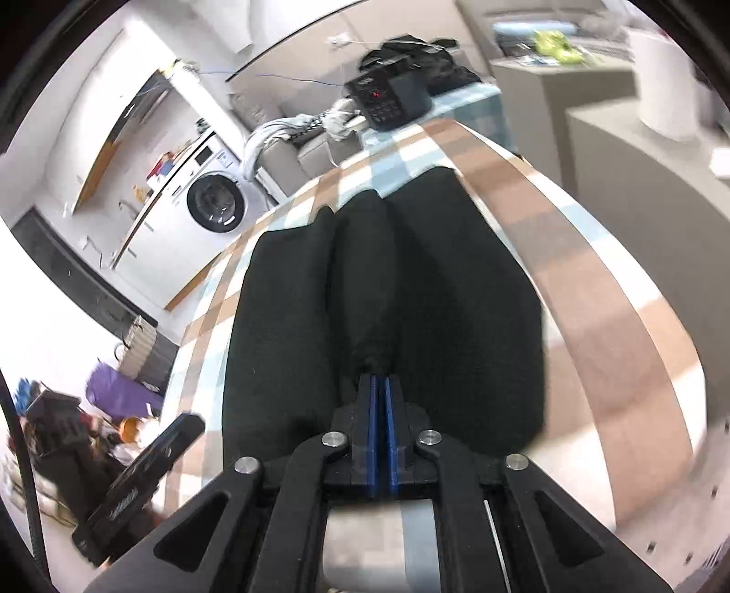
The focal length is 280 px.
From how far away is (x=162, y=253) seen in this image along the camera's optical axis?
6.604ft

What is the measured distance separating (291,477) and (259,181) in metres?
2.05

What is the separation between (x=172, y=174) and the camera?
1.50 meters

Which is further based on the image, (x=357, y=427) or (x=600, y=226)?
(x=600, y=226)

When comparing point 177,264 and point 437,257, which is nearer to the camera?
point 437,257

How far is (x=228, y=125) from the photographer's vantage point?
1381mm

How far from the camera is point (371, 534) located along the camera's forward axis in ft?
0.47

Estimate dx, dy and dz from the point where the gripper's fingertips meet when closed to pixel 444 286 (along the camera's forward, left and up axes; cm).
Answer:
(8.1, -5.2, 5.7)

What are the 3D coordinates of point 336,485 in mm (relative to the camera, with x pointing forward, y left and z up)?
(66, 11, -48)

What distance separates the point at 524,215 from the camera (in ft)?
0.77

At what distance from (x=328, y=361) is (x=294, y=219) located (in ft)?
1.31

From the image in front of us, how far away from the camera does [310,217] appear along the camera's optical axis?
47.9cm

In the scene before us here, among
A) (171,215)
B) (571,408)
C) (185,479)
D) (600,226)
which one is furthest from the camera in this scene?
(171,215)

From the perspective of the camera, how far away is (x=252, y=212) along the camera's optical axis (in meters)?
1.88

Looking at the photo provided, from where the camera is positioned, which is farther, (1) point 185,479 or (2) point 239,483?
(1) point 185,479

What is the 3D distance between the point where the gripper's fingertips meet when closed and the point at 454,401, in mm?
62

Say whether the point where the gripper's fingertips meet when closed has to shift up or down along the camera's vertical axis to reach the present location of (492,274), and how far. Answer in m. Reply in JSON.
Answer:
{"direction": "up", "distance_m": 0.065}

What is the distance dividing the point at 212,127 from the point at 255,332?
6.420 ft

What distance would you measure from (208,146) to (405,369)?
6.848ft

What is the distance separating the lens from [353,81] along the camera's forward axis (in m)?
0.73

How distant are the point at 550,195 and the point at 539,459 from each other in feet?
0.81

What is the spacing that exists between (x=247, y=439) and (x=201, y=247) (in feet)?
7.94

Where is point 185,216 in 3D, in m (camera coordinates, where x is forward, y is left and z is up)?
(1.789, 1.555, 0.784)

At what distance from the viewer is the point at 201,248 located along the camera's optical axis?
206.3 cm

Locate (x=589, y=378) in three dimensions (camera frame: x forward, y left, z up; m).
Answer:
(0.132, -0.134, -0.041)

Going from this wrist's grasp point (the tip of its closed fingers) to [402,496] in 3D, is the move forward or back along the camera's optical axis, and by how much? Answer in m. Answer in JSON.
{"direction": "back", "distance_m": 0.061}

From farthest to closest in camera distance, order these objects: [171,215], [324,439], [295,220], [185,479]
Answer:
[171,215] → [295,220] → [185,479] → [324,439]
